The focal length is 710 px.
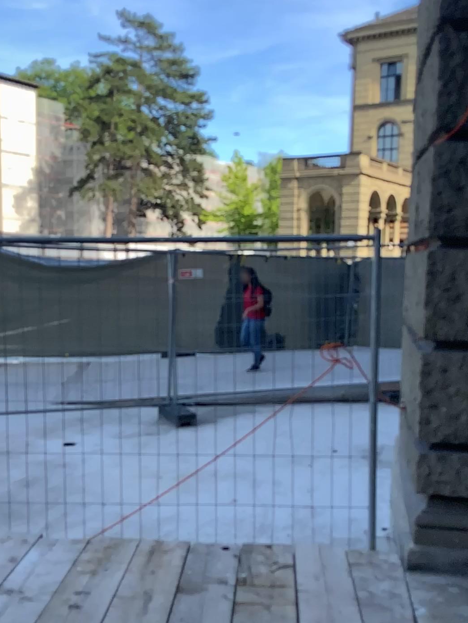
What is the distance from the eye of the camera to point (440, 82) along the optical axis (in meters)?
3.44

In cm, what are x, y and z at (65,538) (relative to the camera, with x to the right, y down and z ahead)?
(-92, 124, 386)

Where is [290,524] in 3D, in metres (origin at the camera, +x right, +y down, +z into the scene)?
(0.39, 1.47, 4.87)

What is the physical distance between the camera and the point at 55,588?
3.29 metres

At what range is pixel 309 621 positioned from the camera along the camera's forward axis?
9.93 feet

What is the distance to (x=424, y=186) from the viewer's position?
3.49m

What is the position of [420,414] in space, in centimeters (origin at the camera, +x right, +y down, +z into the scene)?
(94, 52, 355)

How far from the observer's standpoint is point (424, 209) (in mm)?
3495

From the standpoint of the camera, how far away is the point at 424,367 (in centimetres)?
354

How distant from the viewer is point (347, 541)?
4.53 m

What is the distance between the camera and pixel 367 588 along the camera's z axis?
335cm

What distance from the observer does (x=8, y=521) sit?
4.08m
